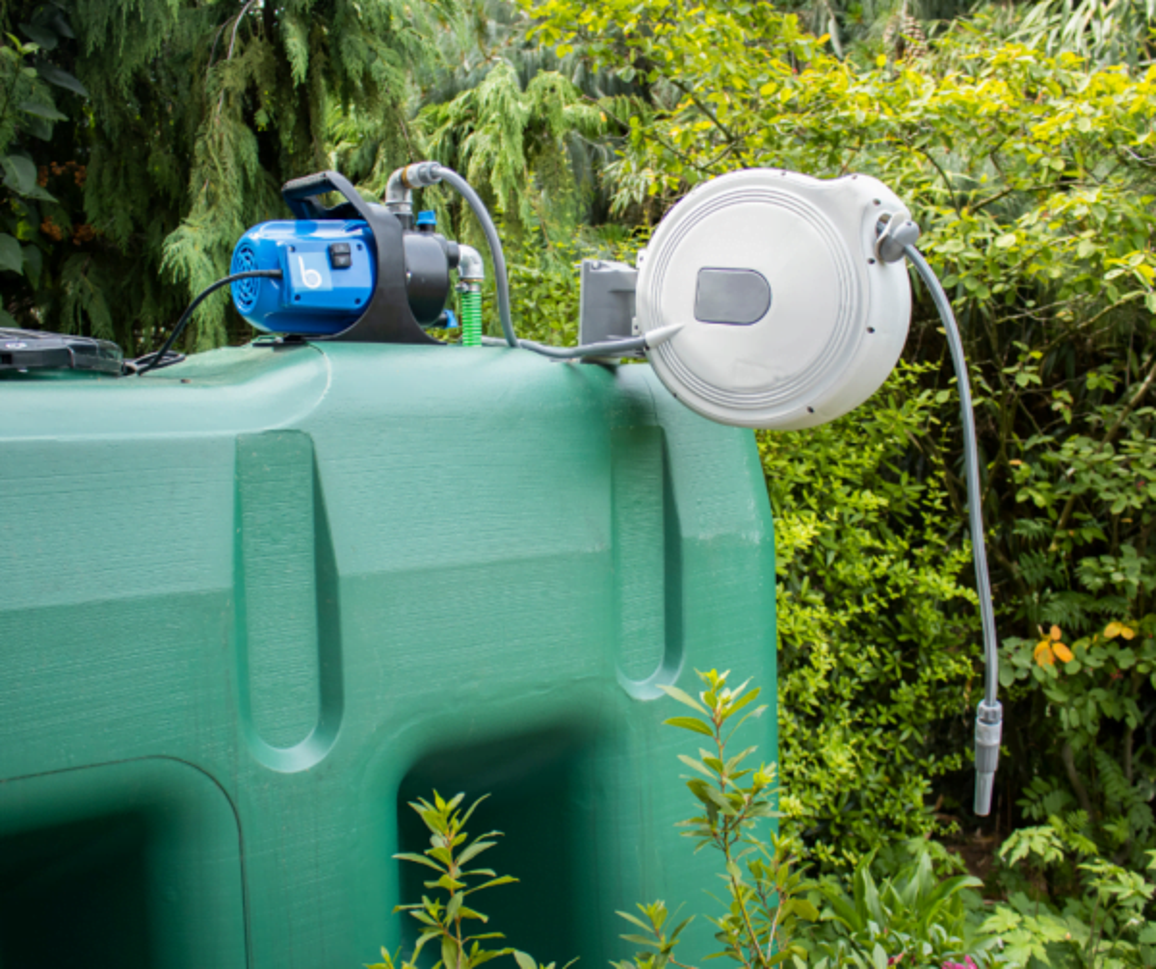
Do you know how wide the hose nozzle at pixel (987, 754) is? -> The width across the hose nozzle at pixel (987, 754) works out to 0.1 feet.
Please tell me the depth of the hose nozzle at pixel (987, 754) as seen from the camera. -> In camera coordinates, the hose nozzle at pixel (987, 754) has a depth of 6.4 feet.
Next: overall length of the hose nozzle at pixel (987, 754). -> From one end to the other, the hose nozzle at pixel (987, 754) is roughly 0.5 feet.
